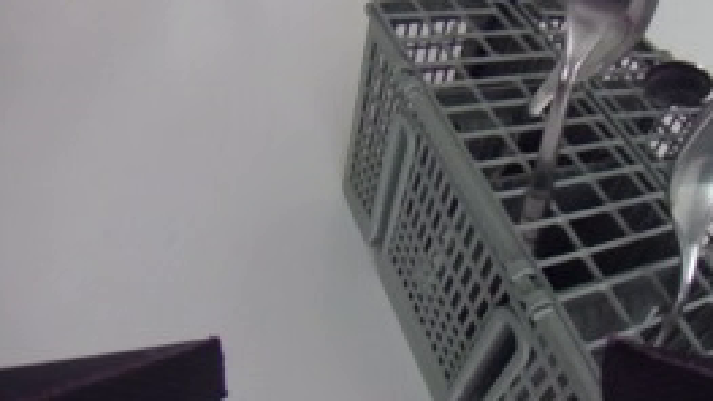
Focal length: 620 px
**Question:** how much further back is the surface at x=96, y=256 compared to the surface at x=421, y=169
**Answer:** 0.055 meters behind.

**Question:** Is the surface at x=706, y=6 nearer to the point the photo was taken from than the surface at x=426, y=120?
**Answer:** No.

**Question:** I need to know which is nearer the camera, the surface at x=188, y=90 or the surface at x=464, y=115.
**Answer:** The surface at x=464, y=115 is closest.

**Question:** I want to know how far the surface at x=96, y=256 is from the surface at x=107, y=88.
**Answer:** roughly 0.140 meters

